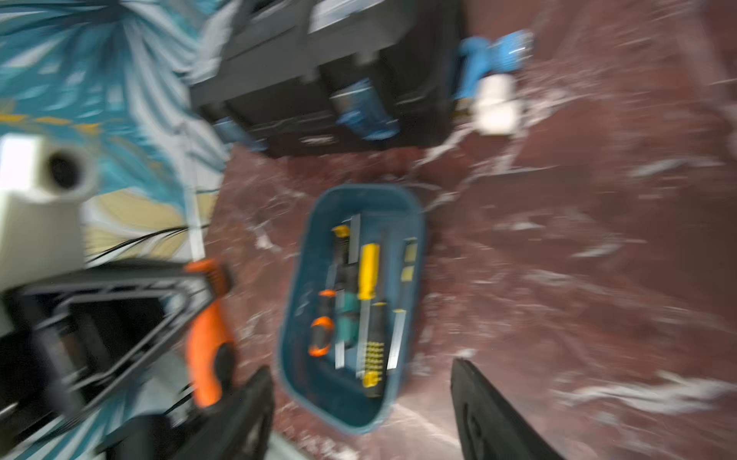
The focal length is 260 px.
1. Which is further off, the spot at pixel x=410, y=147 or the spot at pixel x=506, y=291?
The spot at pixel x=410, y=147
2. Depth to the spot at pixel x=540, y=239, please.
26.6 centimeters
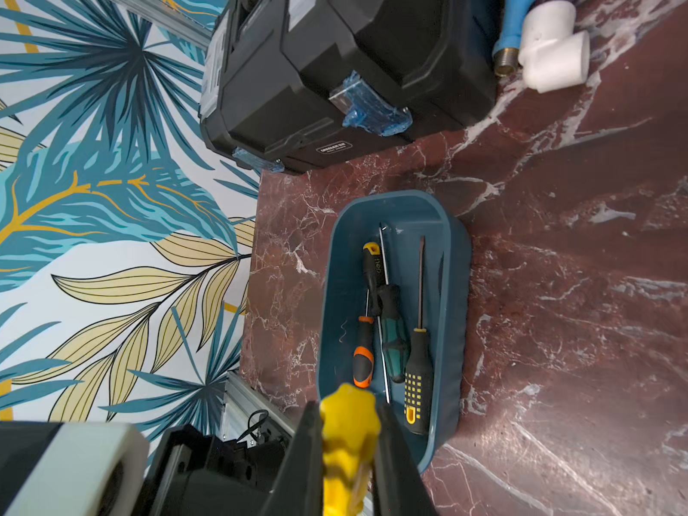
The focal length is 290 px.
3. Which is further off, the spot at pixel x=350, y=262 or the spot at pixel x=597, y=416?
The spot at pixel x=350, y=262
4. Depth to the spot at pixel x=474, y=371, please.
27.5 centimeters
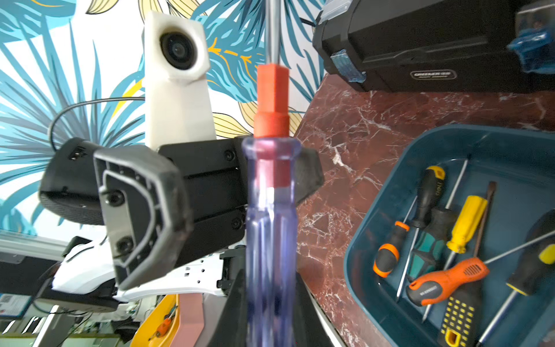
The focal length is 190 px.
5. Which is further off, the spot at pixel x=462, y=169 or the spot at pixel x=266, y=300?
The spot at pixel x=462, y=169
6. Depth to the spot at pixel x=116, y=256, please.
9.0 centimeters
